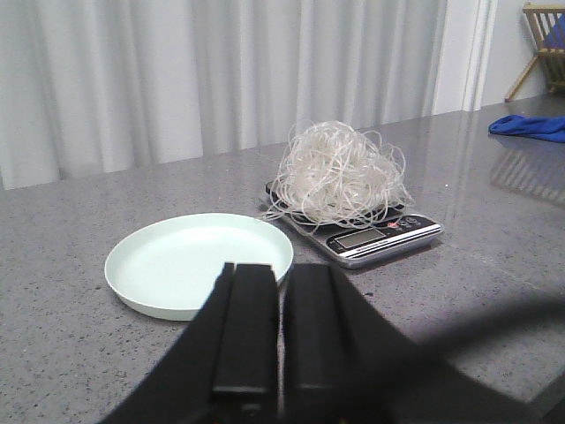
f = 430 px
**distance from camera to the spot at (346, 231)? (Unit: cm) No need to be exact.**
Roughly 48 cm.

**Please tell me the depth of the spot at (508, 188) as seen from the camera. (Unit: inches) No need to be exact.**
Depth: 26 in.

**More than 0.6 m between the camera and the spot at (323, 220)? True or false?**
false

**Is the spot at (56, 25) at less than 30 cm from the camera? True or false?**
false

